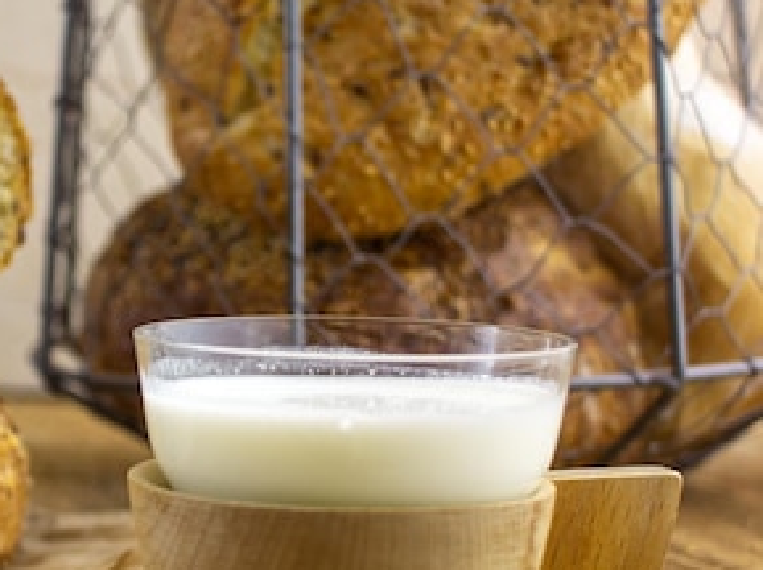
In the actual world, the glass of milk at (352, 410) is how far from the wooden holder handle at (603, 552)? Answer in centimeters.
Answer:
7.5 centimeters.
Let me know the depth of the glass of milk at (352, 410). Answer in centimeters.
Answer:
59.4 centimeters.
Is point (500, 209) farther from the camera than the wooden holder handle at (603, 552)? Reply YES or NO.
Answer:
YES.
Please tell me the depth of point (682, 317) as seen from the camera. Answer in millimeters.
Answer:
780 millimeters.
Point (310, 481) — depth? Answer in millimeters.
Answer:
592 millimeters.
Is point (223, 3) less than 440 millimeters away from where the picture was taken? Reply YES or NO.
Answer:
NO.
